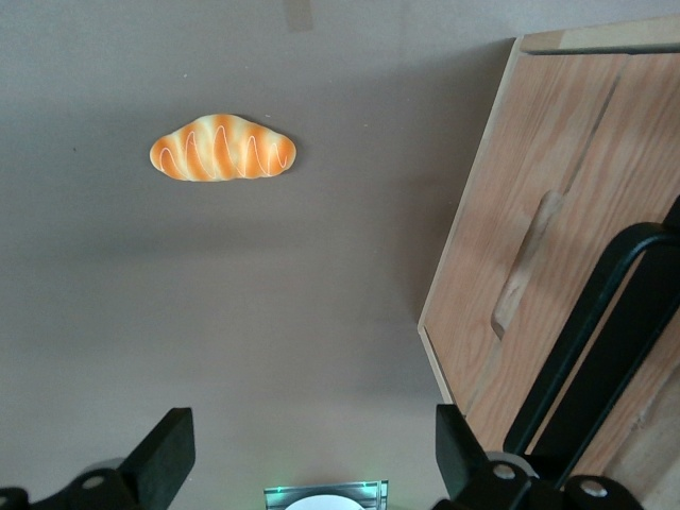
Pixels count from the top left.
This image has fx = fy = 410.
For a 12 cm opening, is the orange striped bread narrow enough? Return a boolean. True
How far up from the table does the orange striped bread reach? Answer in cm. 3.7 cm.
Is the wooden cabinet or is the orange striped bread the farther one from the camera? The orange striped bread.
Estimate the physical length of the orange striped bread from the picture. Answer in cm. 13.4 cm.
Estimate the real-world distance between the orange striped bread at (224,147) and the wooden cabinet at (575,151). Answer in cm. 28.8 cm.
